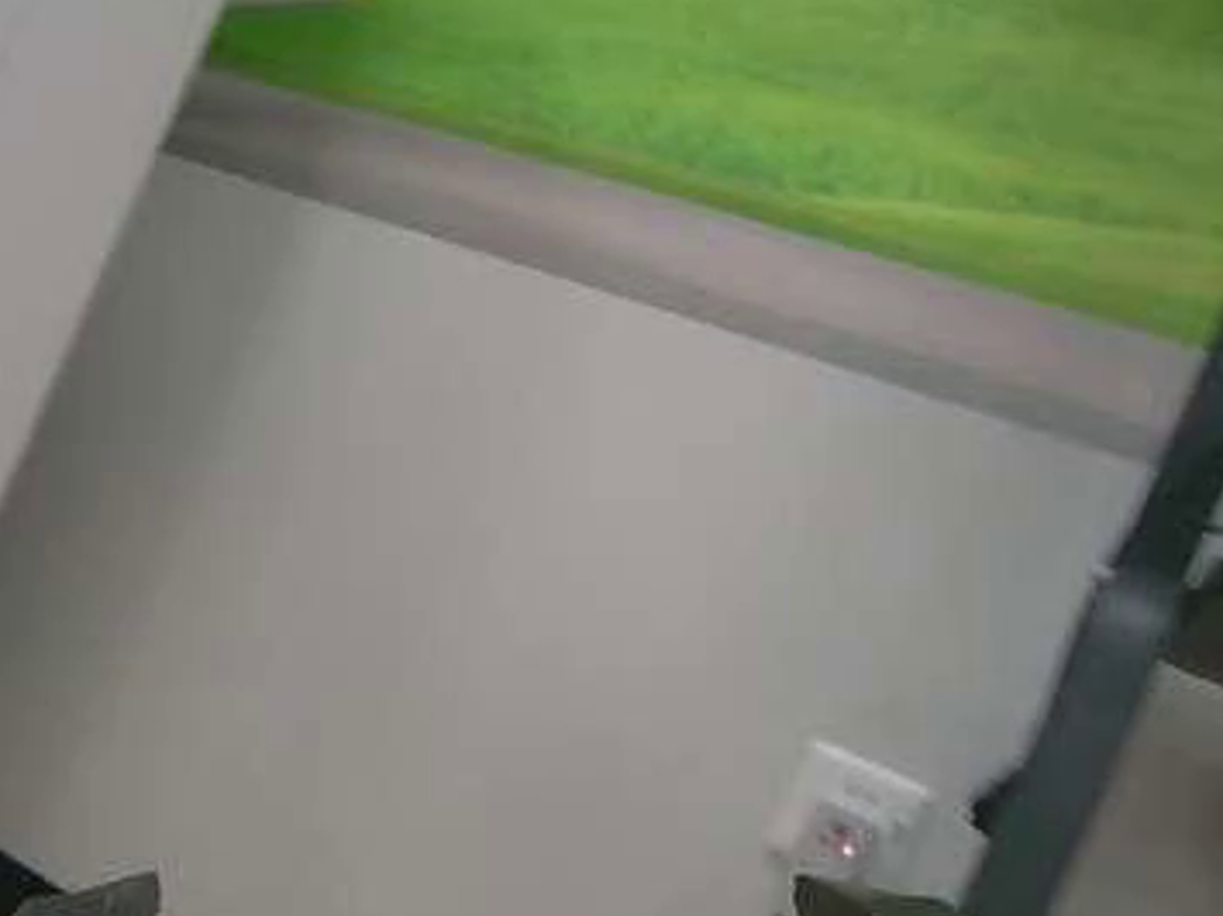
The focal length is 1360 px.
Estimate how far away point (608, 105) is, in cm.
105.6
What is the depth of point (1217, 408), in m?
0.756
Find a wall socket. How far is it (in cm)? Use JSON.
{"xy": [849, 821], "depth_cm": 89.1}
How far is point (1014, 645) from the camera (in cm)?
89.4
